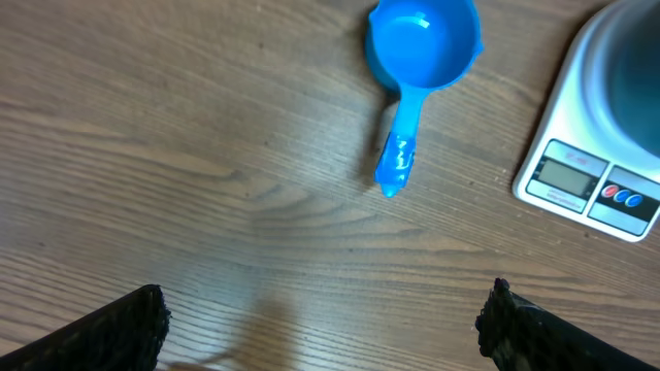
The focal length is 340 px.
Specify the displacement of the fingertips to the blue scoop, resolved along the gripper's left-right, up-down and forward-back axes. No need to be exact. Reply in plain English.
For the tool tip to get to the blue scoop, move it 85 millimetres right, 52 millimetres up and 253 millimetres forward.
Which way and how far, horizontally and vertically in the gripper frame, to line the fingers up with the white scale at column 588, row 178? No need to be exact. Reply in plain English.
The sideways and vertical offset from the gripper's axis to the white scale at column 588, row 178 is 248 millimetres right and 61 millimetres down.
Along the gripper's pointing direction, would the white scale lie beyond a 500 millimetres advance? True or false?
false
